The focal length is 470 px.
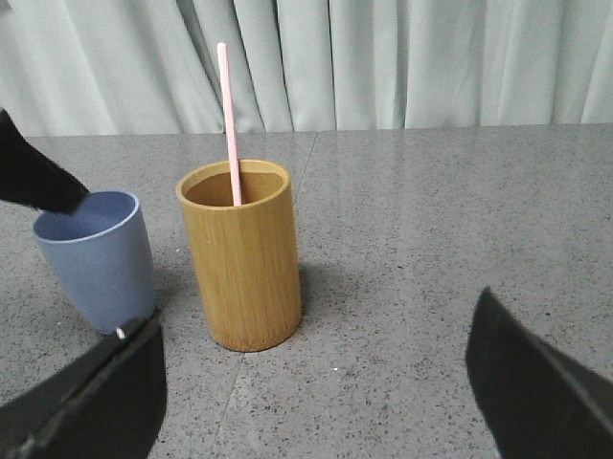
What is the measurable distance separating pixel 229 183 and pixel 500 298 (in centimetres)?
24.6

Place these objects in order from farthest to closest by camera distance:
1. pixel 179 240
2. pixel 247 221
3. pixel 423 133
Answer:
pixel 423 133, pixel 179 240, pixel 247 221

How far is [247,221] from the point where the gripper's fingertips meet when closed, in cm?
20.1

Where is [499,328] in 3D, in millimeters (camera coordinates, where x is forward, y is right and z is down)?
(100, 41, 23)

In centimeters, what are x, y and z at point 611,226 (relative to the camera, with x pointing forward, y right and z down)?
(47.9, 31.1, 0.8)

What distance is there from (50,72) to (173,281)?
21.43 inches

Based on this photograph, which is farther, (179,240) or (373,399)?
(179,240)

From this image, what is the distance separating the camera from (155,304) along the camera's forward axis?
41.9cm

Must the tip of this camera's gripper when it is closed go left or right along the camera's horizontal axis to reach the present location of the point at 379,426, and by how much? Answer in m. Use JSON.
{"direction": "right", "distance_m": 0.047}

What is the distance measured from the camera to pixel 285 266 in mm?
349

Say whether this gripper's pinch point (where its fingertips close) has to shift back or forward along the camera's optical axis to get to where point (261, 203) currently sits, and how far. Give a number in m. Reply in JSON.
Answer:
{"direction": "forward", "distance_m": 0.194}

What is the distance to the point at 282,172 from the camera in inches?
13.71

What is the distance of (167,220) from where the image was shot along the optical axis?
1.842 ft

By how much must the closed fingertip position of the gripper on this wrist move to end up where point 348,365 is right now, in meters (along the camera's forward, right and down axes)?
(0.235, 0.030, 0.078)

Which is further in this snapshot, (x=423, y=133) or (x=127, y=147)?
(x=127, y=147)

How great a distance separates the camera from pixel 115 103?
2.629 ft

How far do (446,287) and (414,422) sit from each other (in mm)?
143

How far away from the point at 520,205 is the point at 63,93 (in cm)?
73.6

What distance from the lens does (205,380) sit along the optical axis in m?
0.351

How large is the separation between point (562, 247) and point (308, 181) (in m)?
0.302

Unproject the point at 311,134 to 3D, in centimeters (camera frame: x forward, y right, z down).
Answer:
(76.5, 1.4, -13.7)

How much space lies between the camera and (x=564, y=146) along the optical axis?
64.7 centimetres

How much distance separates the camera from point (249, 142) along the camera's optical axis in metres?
0.754

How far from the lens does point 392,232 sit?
49.9 centimetres

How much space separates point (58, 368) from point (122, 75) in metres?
0.539

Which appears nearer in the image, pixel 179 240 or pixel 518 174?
pixel 179 240

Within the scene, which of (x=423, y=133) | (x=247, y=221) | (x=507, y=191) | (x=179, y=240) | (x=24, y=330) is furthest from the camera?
(x=423, y=133)
